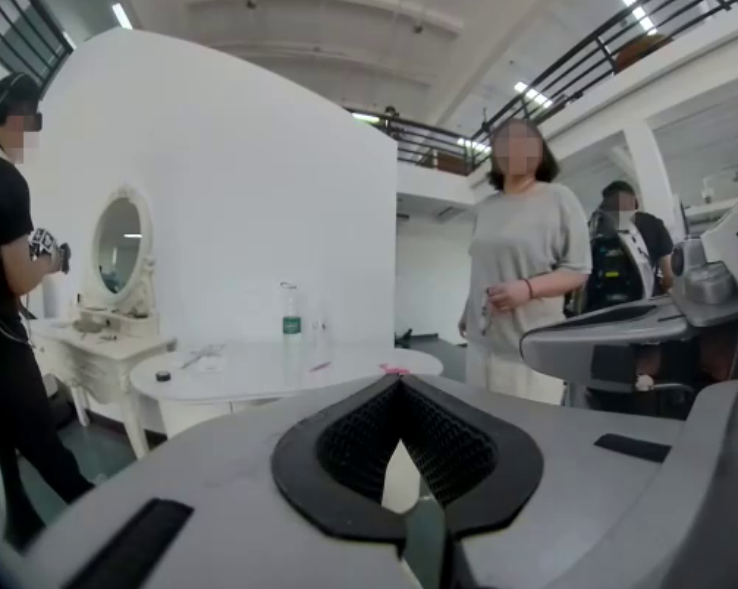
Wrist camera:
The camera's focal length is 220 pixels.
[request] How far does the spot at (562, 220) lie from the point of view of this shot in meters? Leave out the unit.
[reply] 0.57
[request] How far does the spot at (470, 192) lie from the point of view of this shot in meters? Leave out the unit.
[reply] 2.89
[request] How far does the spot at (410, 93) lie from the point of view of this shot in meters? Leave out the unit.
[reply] 3.96
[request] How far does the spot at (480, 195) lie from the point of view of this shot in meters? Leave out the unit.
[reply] 2.76
